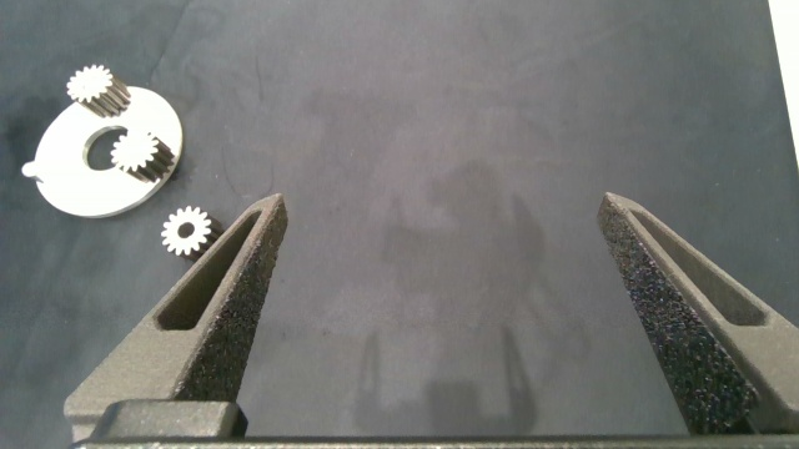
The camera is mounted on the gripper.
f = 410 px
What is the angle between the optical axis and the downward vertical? 19°
